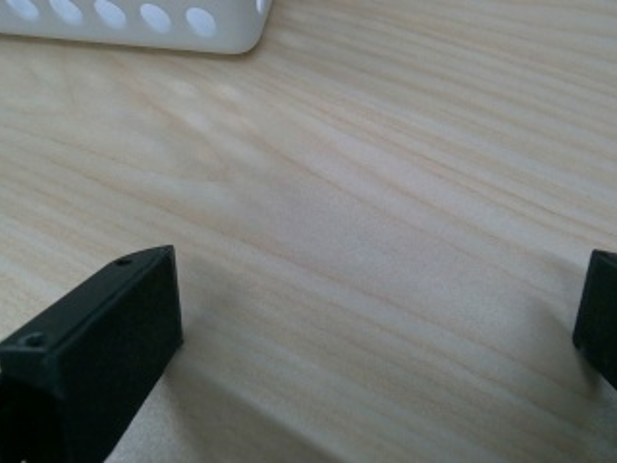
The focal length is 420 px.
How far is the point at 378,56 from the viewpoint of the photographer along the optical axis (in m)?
0.14

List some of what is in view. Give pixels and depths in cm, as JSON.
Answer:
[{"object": "basket", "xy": [122, 26], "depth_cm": 13.5}]

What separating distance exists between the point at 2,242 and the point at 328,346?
0.09 metres

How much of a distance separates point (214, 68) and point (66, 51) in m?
0.05

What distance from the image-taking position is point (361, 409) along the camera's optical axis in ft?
0.29

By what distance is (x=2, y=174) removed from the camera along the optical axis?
12.5cm

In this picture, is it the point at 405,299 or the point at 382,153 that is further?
the point at 382,153

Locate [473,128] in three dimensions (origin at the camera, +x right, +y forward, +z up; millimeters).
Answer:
(50, 123, 31)

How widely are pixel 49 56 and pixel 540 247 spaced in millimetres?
166

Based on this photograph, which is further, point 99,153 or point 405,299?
point 99,153

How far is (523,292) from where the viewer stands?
9.9 centimetres

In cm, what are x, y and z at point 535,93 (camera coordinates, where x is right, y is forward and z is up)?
(7.2, 12.8, 4.4)

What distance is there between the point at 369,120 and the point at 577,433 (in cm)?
9.5

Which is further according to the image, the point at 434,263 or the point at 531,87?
the point at 531,87

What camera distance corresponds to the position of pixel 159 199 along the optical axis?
0.385ft

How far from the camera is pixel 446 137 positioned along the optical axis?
0.12 m

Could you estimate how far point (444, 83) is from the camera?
0.13 meters

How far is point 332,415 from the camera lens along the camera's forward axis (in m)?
0.09
